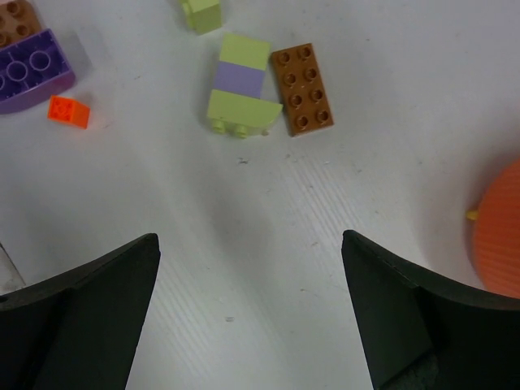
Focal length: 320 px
In the image, the sideways direction toward the small orange lego at (67, 111) for the gripper is left.
In this shot, the vertical image direction of the small orange lego at (67, 111) with respect to the small pale yellow-green plastic brick at (240, 50) is down.
Carrying the small pale yellow-green plastic brick at (240, 50) to the small orange lego at (67, 111) means a horizontal move to the left in the frame.
Horizontal move in the image needed to bring the purple brick at (236, 79) to the small orange lego at (67, 111): left.
